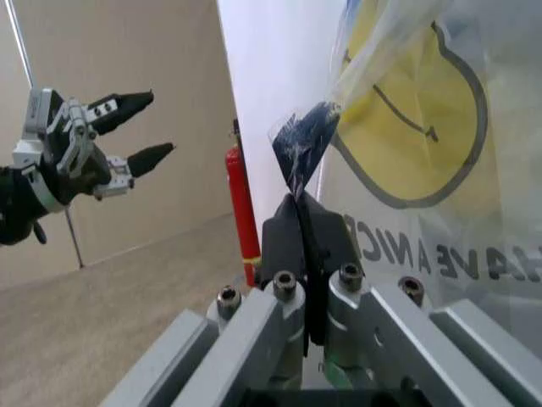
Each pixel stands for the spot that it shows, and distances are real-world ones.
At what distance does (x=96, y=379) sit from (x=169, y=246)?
112.9 cm

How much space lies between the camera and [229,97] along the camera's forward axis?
2.244m

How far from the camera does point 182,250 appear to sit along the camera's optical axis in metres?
1.798

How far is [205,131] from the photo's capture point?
2.190m

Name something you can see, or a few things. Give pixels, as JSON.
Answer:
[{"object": "twisted strand", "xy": [366, 57]}]

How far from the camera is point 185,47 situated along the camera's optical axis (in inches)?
82.16

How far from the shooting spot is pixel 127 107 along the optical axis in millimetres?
266

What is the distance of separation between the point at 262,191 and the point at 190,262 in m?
0.859

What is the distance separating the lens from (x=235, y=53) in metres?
0.852

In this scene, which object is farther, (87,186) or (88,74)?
(88,74)

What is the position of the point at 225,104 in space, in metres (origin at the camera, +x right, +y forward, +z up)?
(-0.352, 2.229, 0.603)

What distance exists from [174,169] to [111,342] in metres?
1.270

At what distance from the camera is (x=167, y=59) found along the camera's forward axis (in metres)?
2.051

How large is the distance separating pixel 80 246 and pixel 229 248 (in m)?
1.191

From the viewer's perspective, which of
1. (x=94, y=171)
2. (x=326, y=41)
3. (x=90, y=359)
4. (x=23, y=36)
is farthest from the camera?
(x=23, y=36)

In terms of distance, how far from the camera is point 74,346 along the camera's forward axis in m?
1.055

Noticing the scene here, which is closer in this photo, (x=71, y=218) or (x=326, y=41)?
(x=326, y=41)

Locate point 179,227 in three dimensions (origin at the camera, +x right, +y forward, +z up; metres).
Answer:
(-0.721, 2.199, -0.143)
